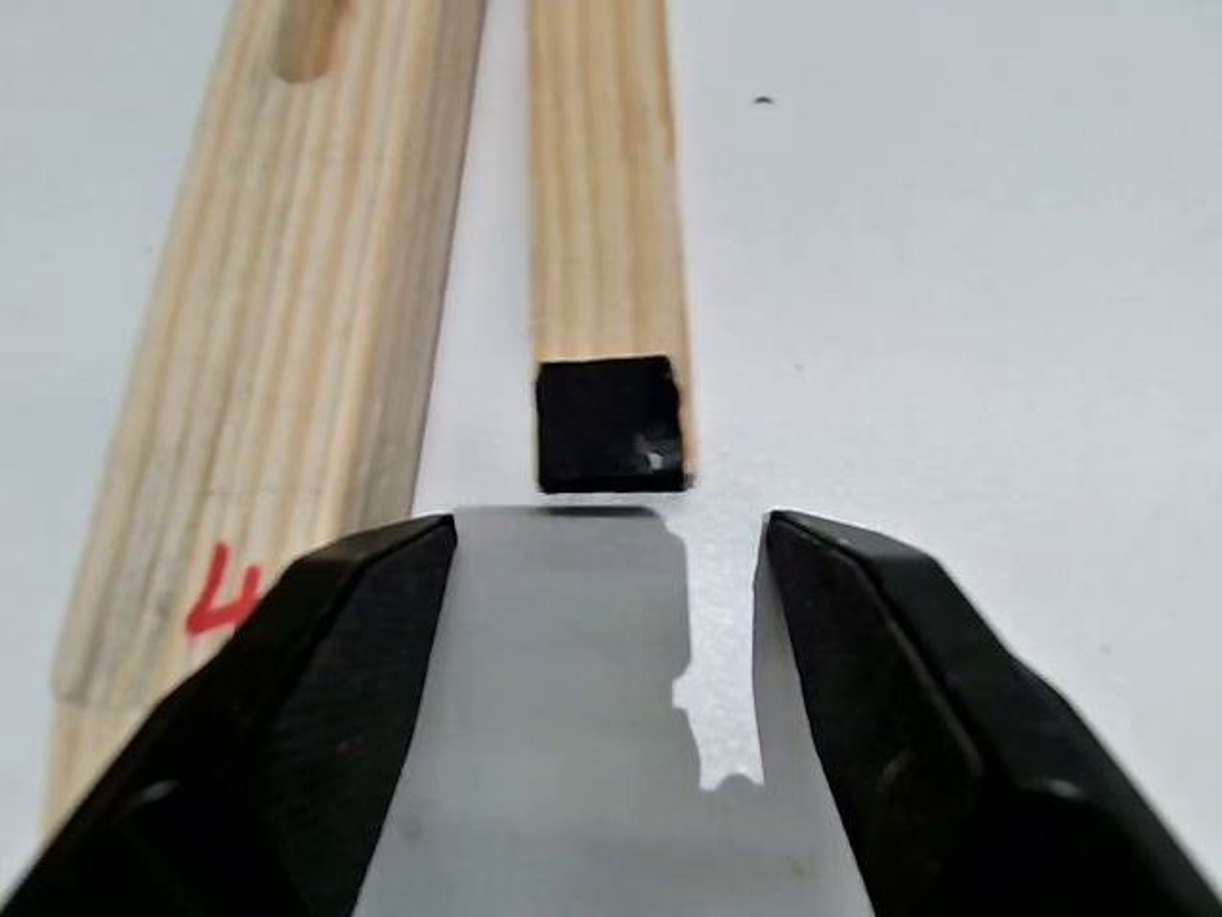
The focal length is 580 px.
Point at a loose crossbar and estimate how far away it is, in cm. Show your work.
Position in the image: (606, 232)
Endpoints: (532, 249), (680, 243)
Apparent size = √((680 − 532)² + (249 − 243)²) = 148 px
Actual size ≈ 2.4 cm
Distance = focal length × actual size ÷ apparent size = 580 × 2.4 ÷ 148 = 9.4 cm
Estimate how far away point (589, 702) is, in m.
0.09
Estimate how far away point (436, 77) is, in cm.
9.8
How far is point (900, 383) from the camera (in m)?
0.10
